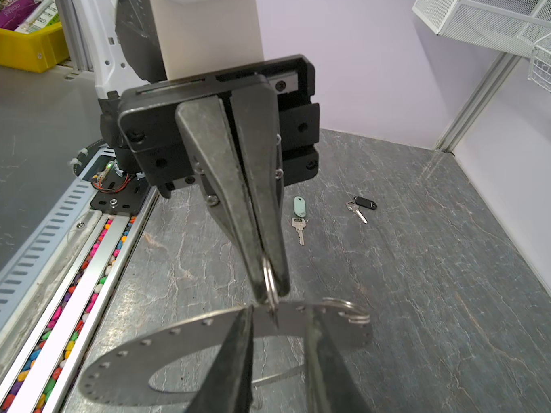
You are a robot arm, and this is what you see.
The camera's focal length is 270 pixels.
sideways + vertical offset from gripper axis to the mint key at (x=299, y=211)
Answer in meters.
right: 0.044 meters, down: 0.201 meters
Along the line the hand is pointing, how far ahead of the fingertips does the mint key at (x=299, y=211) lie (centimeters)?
35.0 centimeters
